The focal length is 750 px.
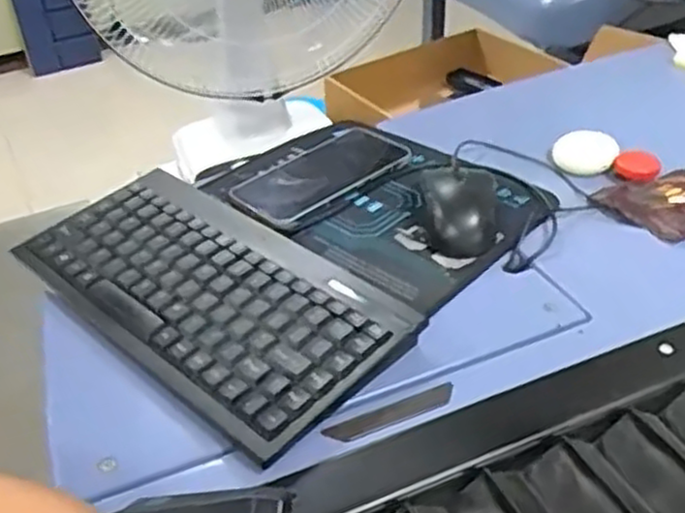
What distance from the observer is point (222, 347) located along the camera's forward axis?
0.468m

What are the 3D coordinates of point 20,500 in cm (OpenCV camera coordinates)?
(-15.0, 11.4, 34.1)

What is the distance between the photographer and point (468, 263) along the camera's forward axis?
568 millimetres

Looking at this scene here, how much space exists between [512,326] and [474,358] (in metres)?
0.042

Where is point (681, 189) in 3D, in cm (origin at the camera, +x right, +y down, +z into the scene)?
(28.2, -5.6, 64.0)

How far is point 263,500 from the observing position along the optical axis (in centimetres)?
29.5

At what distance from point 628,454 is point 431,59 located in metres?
1.120

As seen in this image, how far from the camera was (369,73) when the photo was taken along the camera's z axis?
4.640 ft

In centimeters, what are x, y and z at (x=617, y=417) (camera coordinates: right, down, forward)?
(16.4, 9.6, 45.6)

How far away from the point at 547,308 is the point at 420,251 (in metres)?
0.107

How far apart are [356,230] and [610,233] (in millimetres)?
201

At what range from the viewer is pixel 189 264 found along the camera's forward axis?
53.3 centimetres

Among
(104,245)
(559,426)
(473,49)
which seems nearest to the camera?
(559,426)

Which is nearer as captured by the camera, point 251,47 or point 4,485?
point 4,485

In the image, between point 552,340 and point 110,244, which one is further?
point 110,244

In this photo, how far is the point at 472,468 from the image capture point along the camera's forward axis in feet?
1.399

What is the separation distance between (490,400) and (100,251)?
30.1 cm

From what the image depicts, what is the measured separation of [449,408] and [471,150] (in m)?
0.319

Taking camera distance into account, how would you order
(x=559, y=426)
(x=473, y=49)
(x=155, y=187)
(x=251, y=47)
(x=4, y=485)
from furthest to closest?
1. (x=473, y=49)
2. (x=251, y=47)
3. (x=155, y=187)
4. (x=559, y=426)
5. (x=4, y=485)

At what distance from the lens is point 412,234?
0.598 meters

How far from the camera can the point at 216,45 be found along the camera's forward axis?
99.5 cm

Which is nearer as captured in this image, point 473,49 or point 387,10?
point 387,10

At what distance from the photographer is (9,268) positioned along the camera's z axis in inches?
39.30
